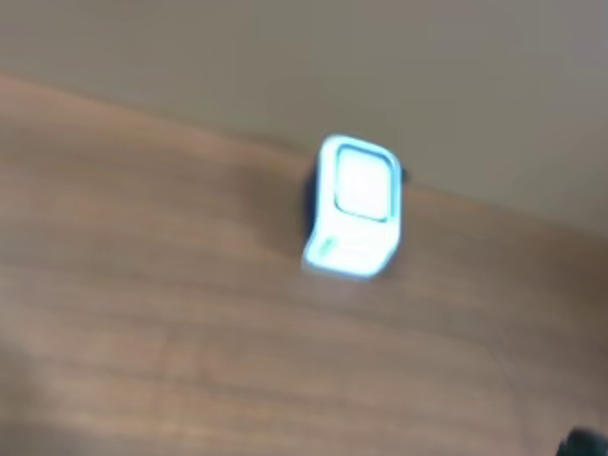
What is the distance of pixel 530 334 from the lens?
708 mm

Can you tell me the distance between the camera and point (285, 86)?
678 millimetres

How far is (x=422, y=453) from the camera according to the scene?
542 millimetres

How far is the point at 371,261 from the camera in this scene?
2.075 feet

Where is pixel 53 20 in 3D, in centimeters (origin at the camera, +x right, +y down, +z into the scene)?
(-25.8, -21.3, 59.7)

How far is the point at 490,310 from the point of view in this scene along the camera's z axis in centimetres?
70.7

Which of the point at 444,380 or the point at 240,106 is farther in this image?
the point at 240,106

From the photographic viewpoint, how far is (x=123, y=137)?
2.130 feet

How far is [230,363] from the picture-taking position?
52.1cm

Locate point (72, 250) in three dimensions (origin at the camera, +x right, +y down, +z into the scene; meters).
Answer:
(-0.214, 0.021, 0.529)

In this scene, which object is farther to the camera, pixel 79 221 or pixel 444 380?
pixel 444 380

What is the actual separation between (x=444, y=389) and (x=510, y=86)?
1.138 ft

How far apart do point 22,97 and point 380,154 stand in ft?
1.295

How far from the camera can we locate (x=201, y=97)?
2.233ft

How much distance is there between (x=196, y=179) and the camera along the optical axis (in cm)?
65.2

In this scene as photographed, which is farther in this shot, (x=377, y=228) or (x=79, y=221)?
(x=377, y=228)

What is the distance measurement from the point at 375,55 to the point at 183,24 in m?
0.206

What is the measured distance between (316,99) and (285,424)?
1.215 ft

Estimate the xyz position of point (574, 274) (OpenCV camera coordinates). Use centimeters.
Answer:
(35.8, 6.3, 82.1)

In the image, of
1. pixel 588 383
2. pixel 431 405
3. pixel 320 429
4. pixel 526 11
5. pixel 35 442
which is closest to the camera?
pixel 35 442

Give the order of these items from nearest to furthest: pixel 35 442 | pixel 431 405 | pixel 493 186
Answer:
pixel 35 442 < pixel 431 405 < pixel 493 186

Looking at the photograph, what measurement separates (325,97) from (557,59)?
252 millimetres

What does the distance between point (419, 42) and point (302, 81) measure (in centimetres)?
13.0
